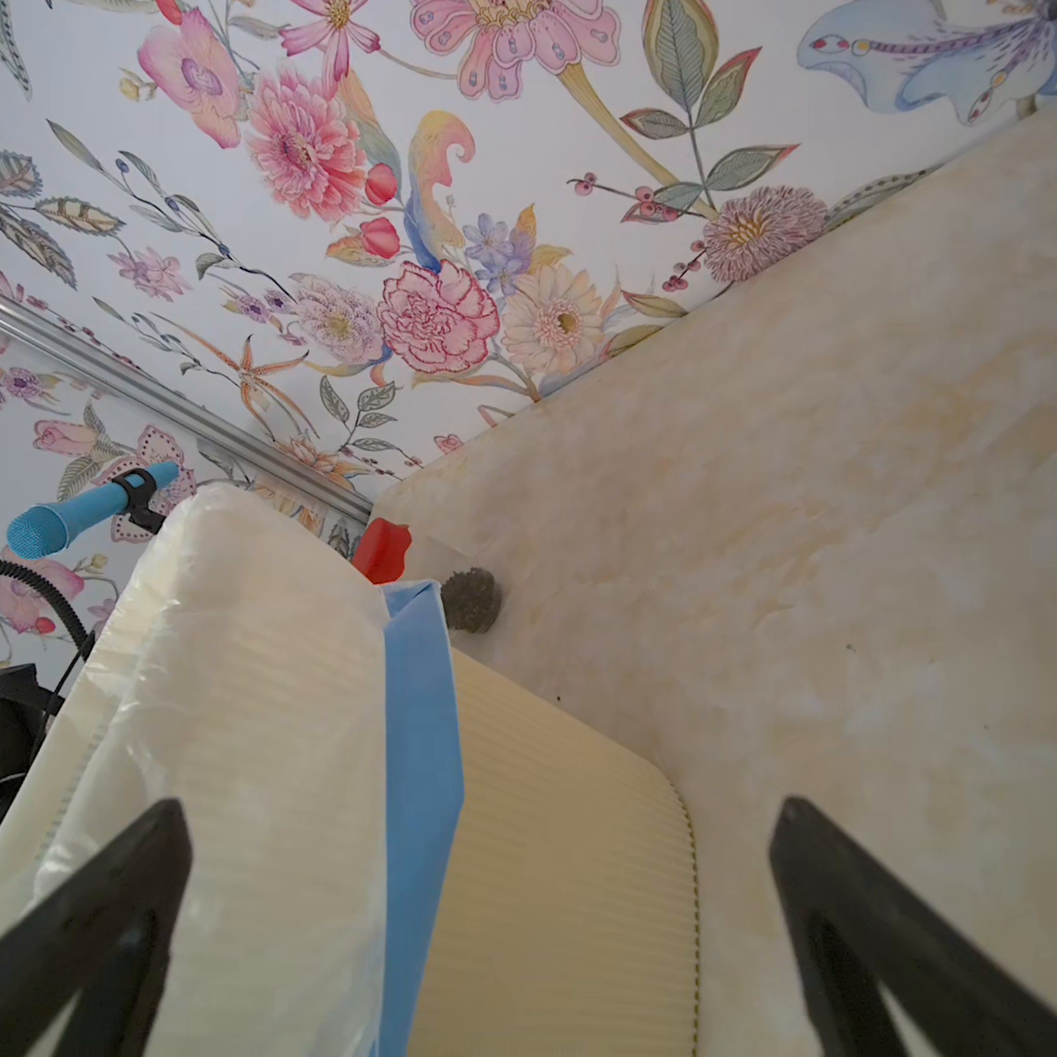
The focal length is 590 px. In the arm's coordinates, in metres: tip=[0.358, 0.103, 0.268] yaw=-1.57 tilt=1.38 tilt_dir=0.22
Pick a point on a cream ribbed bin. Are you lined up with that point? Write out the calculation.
Cream ribbed bin: pixel (565, 934)
Spot straight below the gripper: (1032, 1036)
Error right in the image ~ -0.120 m
Error up in the image ~ 0.032 m
Image right, in the arm's axes = (cos(yaw), sin(yaw)) = (cos(-1.57), sin(-1.57)) = (0.001, -1.000)
Image up, in the arm's axes = (-sin(yaw), cos(yaw)) = (1.000, 0.001)
Move = error right * image right + error up * image up = -0.120 * (0.001, -1.000) + 0.032 * (1.000, 0.001) = (0.032, 0.120) m
Target = tip + move = (0.358, 0.103) + (0.032, 0.120) = (0.390, 0.223) m
Length of the move = sqrt(0.032**2 + 0.120**2) = 0.124 m
Lined up (within 0.02 m)? 0.124 >= 0.02, so no
